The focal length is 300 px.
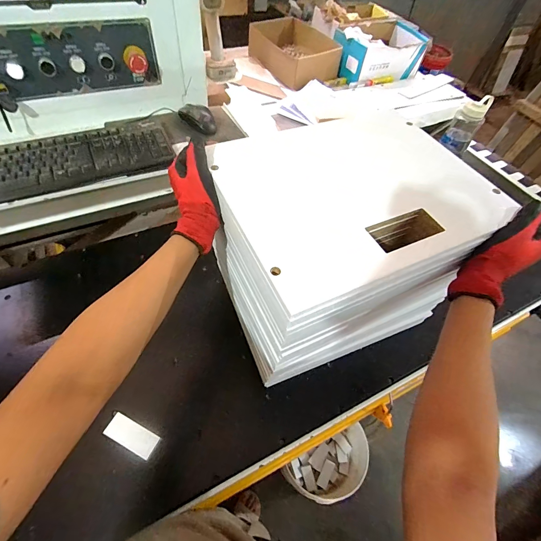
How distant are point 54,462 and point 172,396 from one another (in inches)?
13.21

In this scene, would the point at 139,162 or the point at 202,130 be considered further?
the point at 202,130

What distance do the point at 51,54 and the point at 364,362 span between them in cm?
87.7

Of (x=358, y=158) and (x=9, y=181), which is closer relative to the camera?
(x=358, y=158)

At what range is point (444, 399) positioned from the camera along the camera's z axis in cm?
34.4

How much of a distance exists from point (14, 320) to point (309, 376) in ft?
2.08

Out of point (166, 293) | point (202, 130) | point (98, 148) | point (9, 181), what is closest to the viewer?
point (166, 293)

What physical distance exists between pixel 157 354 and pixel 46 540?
29.3 centimetres

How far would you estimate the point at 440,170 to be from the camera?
1.516 ft

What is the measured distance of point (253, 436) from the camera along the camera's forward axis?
0.56m

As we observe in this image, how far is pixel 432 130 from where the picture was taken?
1.11 m

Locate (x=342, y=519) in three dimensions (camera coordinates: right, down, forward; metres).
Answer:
(0.246, 0.850, 1.031)

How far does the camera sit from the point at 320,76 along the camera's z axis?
107.1 cm

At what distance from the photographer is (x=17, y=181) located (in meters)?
0.54

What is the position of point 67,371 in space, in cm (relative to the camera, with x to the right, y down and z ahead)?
(-19.4, 9.7, 28.9)

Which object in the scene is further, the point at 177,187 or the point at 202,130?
the point at 202,130

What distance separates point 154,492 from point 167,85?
0.85 metres

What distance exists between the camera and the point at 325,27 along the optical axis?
3.688 feet

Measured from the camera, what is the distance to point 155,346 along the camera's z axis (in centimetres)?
60.5

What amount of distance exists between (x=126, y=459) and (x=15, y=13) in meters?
0.81

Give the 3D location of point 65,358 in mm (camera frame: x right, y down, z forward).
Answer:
(-202, 87, 298)

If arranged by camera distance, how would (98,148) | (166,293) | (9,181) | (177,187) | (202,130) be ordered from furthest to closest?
(202,130), (98,148), (9,181), (177,187), (166,293)

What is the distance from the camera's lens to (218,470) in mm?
536
